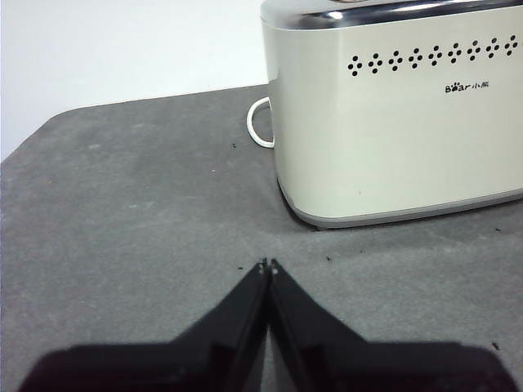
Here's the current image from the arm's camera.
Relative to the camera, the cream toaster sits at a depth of 10.3 inches.
